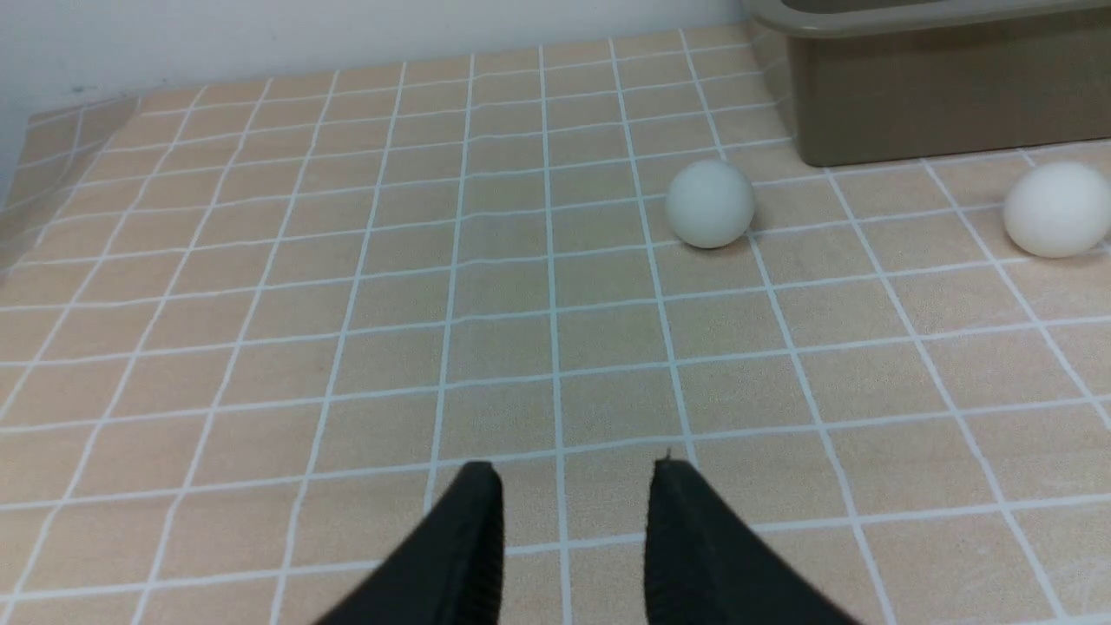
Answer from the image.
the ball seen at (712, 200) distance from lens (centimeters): 34.9
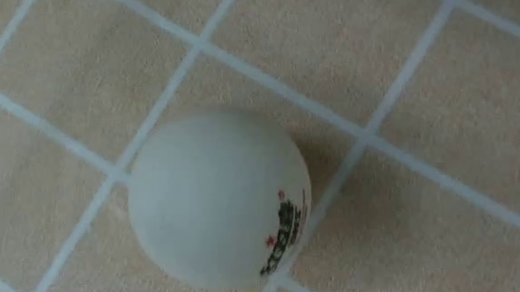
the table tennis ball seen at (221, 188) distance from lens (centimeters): 16.6
